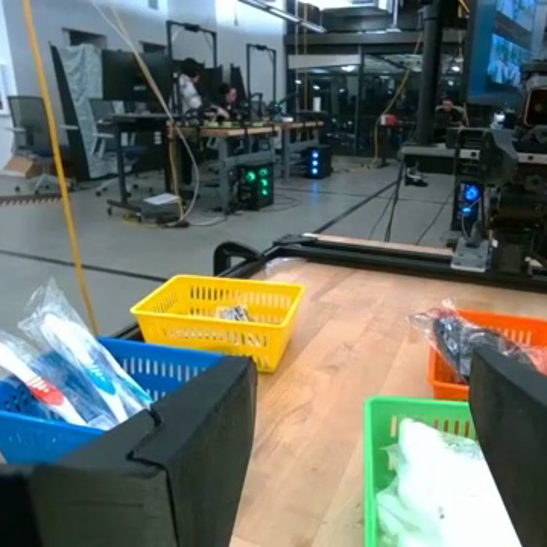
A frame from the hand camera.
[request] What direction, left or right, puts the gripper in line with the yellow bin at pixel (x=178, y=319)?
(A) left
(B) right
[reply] A
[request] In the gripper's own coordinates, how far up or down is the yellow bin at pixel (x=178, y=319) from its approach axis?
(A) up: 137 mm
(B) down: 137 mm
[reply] B
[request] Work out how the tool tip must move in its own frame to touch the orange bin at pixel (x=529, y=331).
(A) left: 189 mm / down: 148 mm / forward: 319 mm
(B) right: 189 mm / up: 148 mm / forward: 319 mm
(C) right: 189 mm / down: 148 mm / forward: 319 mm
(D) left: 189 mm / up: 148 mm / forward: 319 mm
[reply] C
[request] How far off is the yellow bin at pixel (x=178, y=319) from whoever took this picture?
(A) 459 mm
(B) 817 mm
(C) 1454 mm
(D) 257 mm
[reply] A
